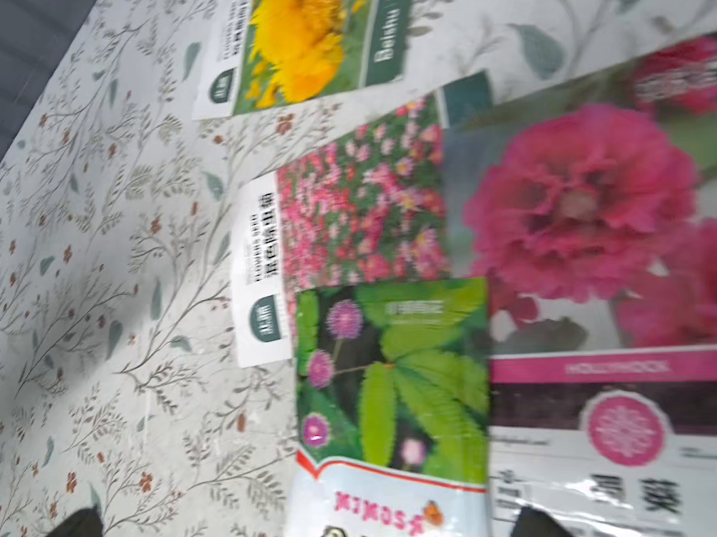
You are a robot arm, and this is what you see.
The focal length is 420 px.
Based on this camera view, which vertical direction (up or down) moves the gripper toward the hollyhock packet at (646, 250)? up
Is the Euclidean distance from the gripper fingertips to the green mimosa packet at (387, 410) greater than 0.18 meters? no
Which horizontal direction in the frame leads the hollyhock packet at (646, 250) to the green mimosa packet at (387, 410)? left
